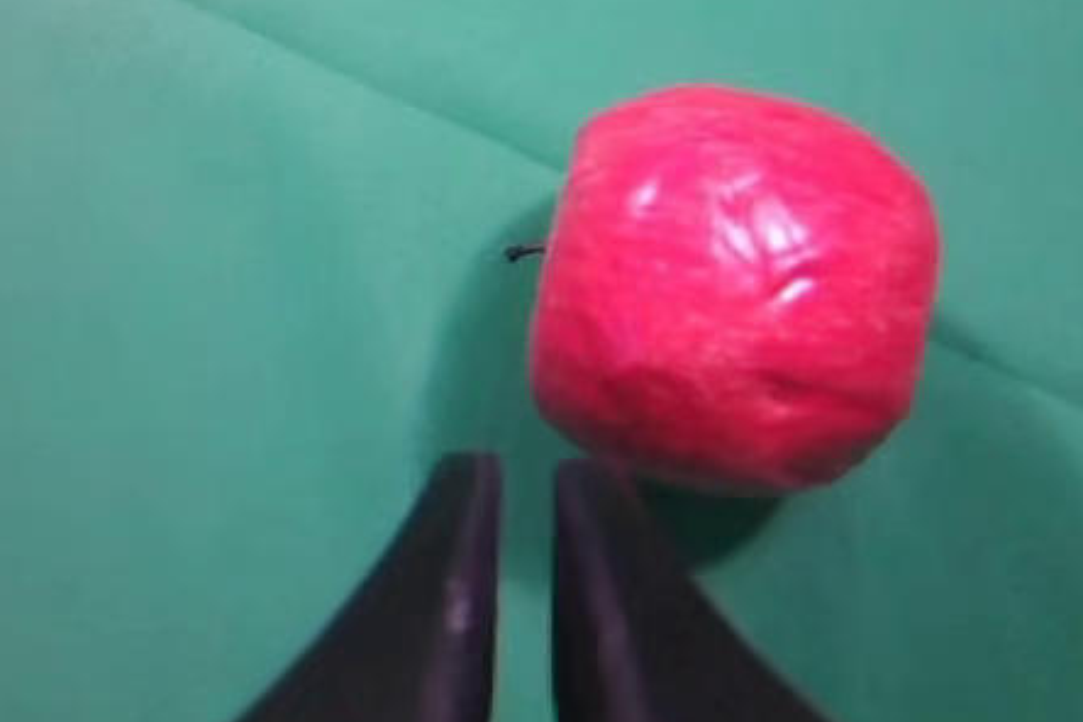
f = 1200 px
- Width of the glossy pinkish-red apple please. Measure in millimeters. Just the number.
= 66
